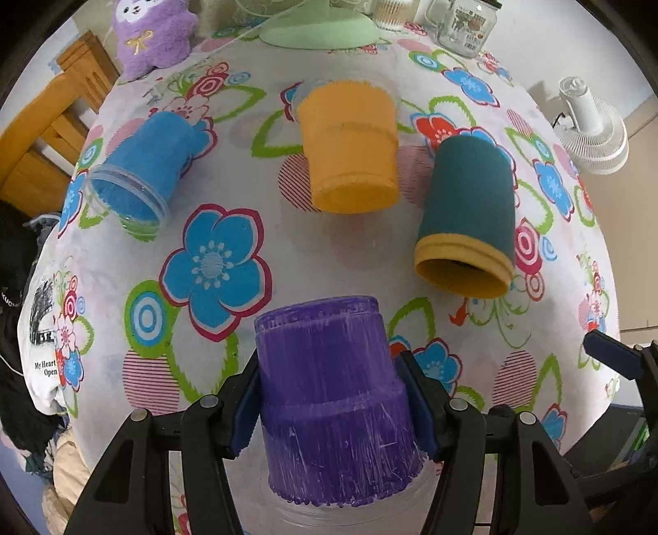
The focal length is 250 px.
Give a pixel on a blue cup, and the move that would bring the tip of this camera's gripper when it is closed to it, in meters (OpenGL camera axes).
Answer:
(142, 164), offset (-0.117, 0.111, 0.020)

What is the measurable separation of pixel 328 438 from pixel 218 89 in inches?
12.29

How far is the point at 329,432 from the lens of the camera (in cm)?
6.9

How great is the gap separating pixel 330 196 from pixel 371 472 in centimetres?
13.4

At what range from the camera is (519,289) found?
0.570 ft

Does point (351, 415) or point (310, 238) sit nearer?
point (351, 415)

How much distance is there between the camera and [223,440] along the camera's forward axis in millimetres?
62

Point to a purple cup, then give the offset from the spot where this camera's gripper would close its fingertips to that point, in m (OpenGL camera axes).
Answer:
(329, 395), offset (0.000, 0.001, 0.056)

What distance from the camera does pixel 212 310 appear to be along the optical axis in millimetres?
156

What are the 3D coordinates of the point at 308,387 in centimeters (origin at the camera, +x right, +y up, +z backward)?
(-0.7, -3.2, -7.6)

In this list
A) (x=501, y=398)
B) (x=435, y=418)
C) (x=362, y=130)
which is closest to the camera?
(x=435, y=418)

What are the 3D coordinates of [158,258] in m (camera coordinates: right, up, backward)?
(-0.132, 0.021, -0.159)

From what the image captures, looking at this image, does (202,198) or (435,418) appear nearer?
(435,418)

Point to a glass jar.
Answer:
[464,24]

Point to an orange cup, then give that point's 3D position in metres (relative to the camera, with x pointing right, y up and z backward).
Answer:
(350, 144), at (0.010, 0.078, -0.122)

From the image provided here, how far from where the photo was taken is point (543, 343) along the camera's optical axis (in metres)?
0.167

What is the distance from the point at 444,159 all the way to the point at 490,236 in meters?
0.067

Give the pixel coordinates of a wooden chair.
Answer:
[45, 136]

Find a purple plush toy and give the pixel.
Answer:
(154, 30)

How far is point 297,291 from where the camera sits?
0.532 feet

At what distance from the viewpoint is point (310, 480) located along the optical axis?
0.065 meters

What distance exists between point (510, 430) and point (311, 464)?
0.227 feet

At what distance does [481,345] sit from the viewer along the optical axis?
0.537 feet
